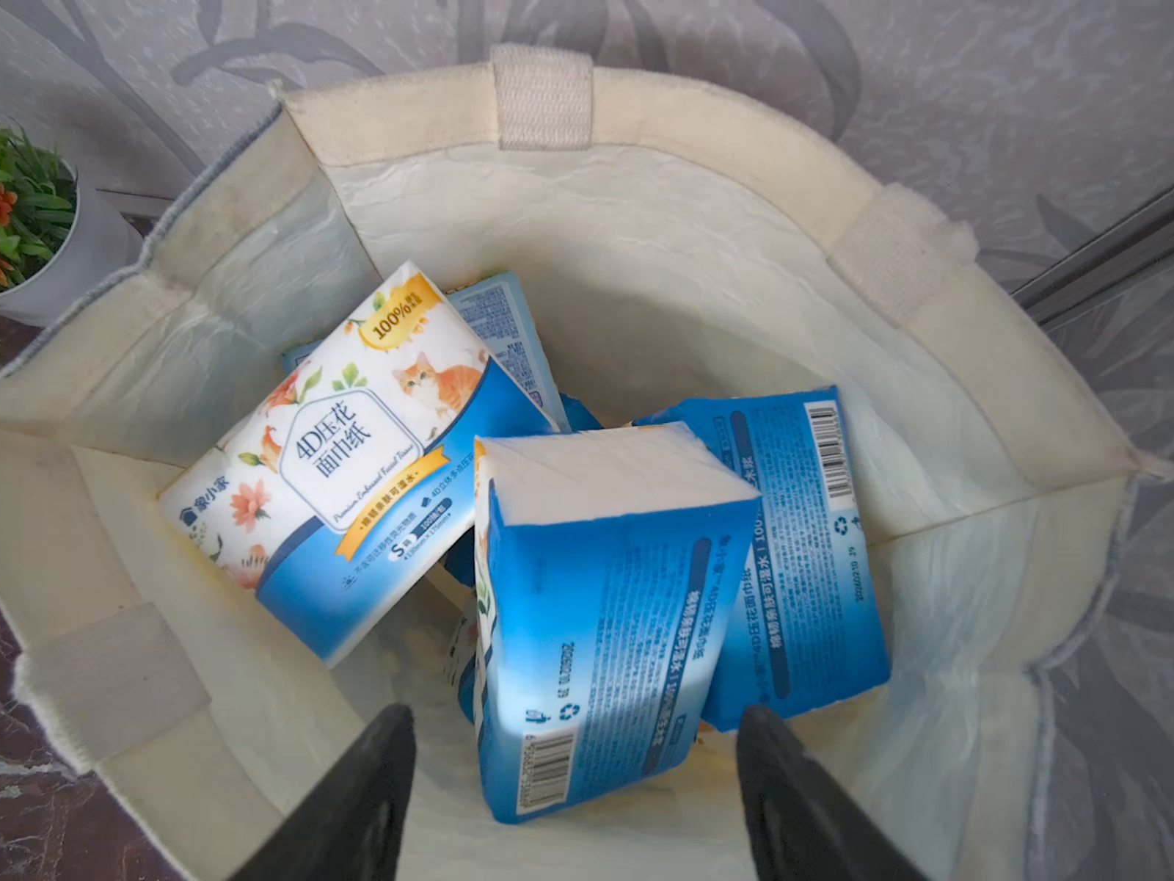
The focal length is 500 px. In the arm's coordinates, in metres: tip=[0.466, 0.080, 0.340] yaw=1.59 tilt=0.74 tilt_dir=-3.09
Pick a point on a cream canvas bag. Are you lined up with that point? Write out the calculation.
Cream canvas bag: pixel (722, 267)
Where the gripper would land if lowered straight down: (581, 671)
Offset right in the picture ≈ 0.067 m
Offset up in the picture ≈ 0.165 m
Picture right, in the arm's axes = (cos(yaw), sin(yaw)) = (cos(1.59), sin(1.59)) = (-0.019, 1.000)
Picture up, in the arm's axes = (-sin(yaw), cos(yaw)) = (-1.000, -0.019)
Move = offset right * picture right + offset up * picture up = 0.067 * (-0.019, 1.000) + 0.165 * (-1.000, -0.019) = (-0.166, 0.064) m
Target = tip + move = (0.466, 0.080) + (-0.166, 0.064) = (0.300, 0.144) m
Distance to move = sqrt((-0.166)^2 + 0.064^2) = 0.178 m
Lined up (within 0.02 m)? 0.178 >= 0.02, so no
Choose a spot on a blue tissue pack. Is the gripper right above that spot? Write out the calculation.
Blue tissue pack: pixel (805, 644)
Where the gripper would land if lowered straight down: (581, 671)
Offset right in the picture ≈ 0.095 m
Offset up in the picture ≈ 0.004 m
Picture right, in the arm's axes = (cos(yaw), sin(yaw)) = (cos(1.59), sin(1.59)) = (-0.019, 1.000)
Picture up, in the arm's axes = (-sin(yaw), cos(yaw)) = (-1.000, -0.019)
Move = offset right * picture right + offset up * picture up = 0.095 * (-0.019, 1.000) + 0.004 * (-1.000, -0.019) = (-0.006, 0.095) m
Target = tip + move = (0.466, 0.080) + (-0.006, 0.095) = (0.460, 0.175) m
Distance to move = sqrt((-0.006)^2 + 0.095^2) = 0.095 m
Lined up (within 0.02 m)? 0.095 >= 0.02, so no
